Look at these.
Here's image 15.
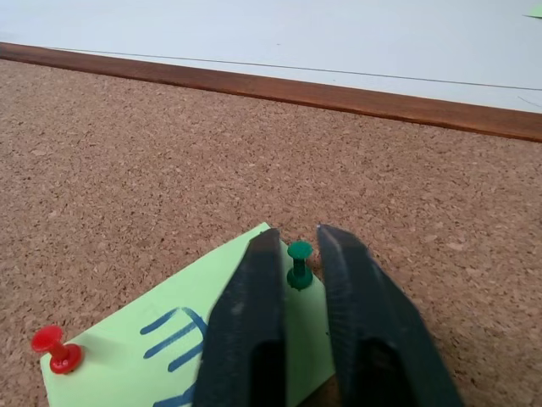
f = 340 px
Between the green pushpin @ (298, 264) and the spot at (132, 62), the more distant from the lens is the spot at (132, 62).
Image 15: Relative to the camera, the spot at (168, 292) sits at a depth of 4.0 inches.
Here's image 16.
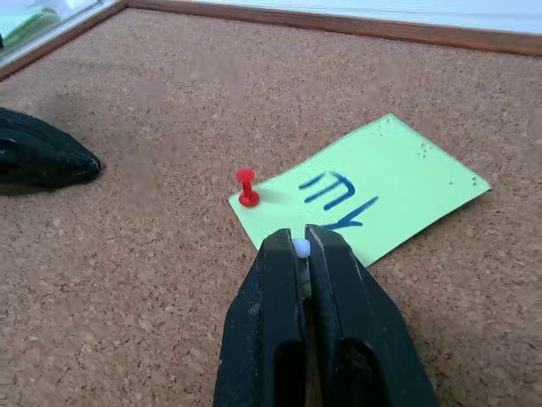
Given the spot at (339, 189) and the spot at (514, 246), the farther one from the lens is the spot at (339, 189).
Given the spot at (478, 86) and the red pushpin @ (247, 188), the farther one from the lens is the spot at (478, 86).
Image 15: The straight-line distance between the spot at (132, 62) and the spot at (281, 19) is 5.1 inches.
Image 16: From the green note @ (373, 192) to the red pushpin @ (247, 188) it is 1.8 inches.
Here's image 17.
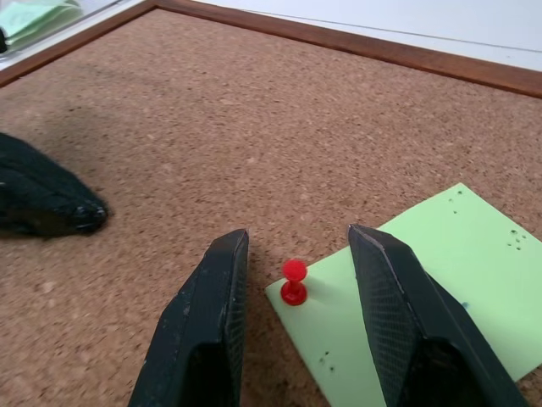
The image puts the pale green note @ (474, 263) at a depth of 3.9 inches.
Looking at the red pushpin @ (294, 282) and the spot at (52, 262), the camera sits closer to the red pushpin @ (294, 282).
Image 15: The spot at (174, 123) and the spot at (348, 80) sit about 4.1 inches from each other.
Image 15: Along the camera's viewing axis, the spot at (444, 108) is 5.9 inches out.
